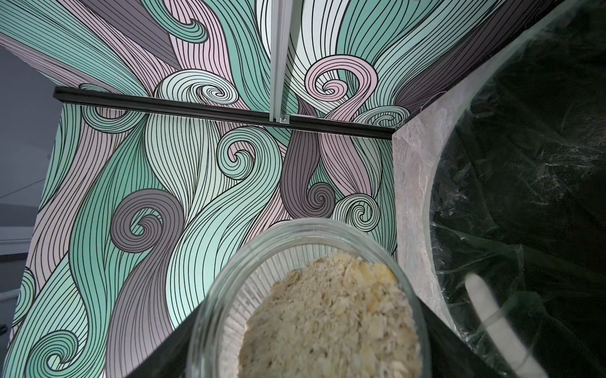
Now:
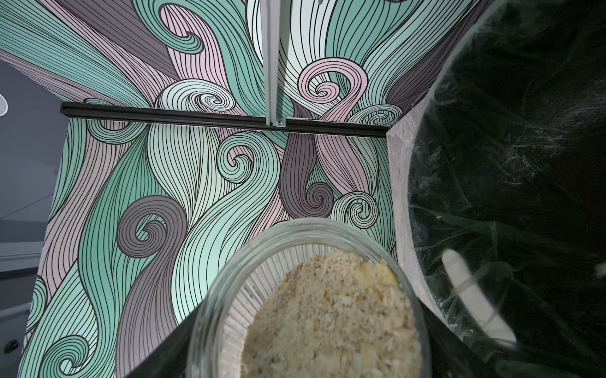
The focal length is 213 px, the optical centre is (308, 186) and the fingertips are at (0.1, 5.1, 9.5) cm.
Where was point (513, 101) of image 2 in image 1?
[552, 117]
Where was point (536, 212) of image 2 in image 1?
[562, 235]
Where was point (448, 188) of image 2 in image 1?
[474, 207]
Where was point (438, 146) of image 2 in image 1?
[468, 162]
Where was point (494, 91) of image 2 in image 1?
[534, 105]
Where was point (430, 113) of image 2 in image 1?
[462, 126]
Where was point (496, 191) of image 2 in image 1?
[522, 211]
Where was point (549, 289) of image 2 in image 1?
[581, 324]
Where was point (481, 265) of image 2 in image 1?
[509, 294]
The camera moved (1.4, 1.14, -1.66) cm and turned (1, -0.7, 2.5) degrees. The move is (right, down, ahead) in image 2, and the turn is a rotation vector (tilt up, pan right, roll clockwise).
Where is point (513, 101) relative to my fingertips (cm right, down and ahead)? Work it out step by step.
Same point in image 1: (552, 117)
Lens distortion: small
Without the rotation = (552, 117) rotated by (-1, 0.7, -2.5) degrees = (553, 109)
Shift in x = 553 - 513 = 40 px
Pixels from centre = 553 - 308 = 245 px
Depth = (focal length · move right - pixels from centre · move ahead) / shift = (213 · 1.4 - 245 · (-1.66)) / 40 = (298.2 - (-406.7)) / 40 = 704.9 / 40 = 17.6 cm
Right of the camera ≈ 16.9 cm
Down from the camera ≈ -6.6 cm
From the fingertips = (right, down, depth) - fingertips = (16.9, -6.6, 17.6) - (0.1, 5.1, 9.5) = (16.8, -11.7, 8.1) cm
If I closed now, would that point be between the fingertips? no
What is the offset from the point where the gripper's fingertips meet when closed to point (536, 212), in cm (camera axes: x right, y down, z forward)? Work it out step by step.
Same point in image 1: (562, 235)
Lens distortion: small
Without the rotation = (562, 235) rotated by (-1, 0.7, -2.5) degrees = (571, 228)
Shift in x = 571 - 536 = 35 px
Pixels from centre = 571 - 308 = 263 px
Depth = (focal length · move right - pixels from centre · move ahead) / shift = (213 · 1.4 - 263 · (-1.66)) / 35 = (298.2 - (-436.58)) / 35 = 734.78 / 35 = 21.0 cm
Right of the camera ≈ 22.5 cm
Down from the camera ≈ 2.4 cm
From the fingertips = (right, down, depth) - fingertips = (22.5, 2.4, 21.0) - (0.1, 5.1, 9.5) = (22.4, -2.7, 11.5) cm
If I closed now, would that point be between the fingertips? no
